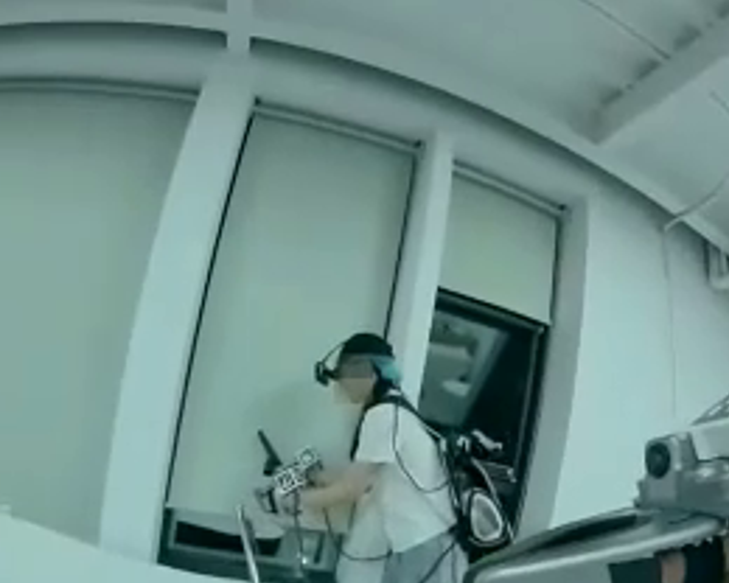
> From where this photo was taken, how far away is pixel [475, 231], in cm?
222.7cm
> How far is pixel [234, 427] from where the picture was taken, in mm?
1609mm
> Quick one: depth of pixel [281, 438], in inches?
65.0in
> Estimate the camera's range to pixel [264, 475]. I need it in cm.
158.2cm
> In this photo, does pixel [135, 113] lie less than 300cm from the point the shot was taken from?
Yes
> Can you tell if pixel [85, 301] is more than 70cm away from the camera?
Yes
